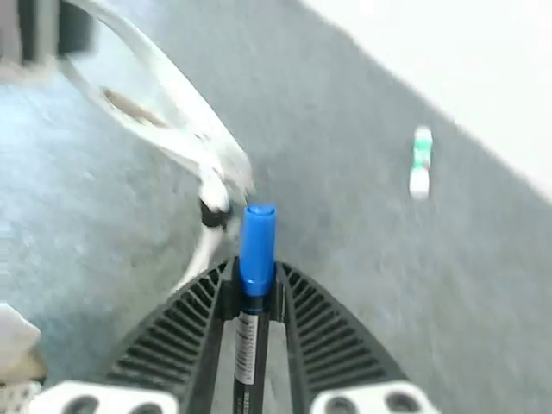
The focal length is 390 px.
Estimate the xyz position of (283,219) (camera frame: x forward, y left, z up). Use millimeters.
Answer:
(426, 1, -13)

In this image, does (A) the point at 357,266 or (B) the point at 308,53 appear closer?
(A) the point at 357,266

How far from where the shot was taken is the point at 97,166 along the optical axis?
16.57 inches

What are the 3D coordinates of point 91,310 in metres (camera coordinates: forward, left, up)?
(0.348, 0.171, -0.092)

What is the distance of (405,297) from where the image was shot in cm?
40.8

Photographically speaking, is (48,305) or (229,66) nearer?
(48,305)

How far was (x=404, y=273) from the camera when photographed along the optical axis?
16.57 inches

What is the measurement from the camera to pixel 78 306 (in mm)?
348

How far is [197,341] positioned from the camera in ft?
0.307

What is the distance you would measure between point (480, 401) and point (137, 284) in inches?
13.48

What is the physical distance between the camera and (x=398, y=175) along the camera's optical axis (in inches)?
19.13

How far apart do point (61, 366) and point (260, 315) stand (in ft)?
0.908

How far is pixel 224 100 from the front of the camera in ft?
1.634

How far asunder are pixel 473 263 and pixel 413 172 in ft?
0.416

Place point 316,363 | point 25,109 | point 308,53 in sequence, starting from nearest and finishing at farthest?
point 316,363, point 25,109, point 308,53

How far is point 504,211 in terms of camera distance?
491 mm

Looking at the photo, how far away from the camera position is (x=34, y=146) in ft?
1.384

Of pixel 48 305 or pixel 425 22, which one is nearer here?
pixel 48 305

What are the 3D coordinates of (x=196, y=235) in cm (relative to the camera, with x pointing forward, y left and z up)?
(39.9, 9.0, -2.9)

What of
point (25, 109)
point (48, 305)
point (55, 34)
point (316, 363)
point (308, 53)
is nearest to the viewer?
point (316, 363)

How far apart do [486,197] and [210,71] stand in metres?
0.394

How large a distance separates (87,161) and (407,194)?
0.368 metres

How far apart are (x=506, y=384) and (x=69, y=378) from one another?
1.313 feet
